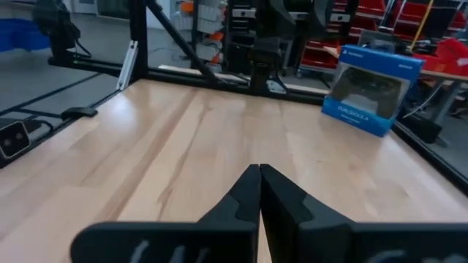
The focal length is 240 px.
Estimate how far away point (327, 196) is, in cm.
35.7
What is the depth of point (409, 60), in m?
0.495
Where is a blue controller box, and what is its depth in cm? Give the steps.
Location: (376, 75)
Edges: (358, 127), (383, 52)
Size in pixels = √((383 − 358)² + (127 − 52)²) = 79 px
Physical size ≈ 18.3 cm
Depth = focal length × physical size ÷ size in pixels = 240 × 18.3 ÷ 79 = 55.6 cm
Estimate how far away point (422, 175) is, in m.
0.443
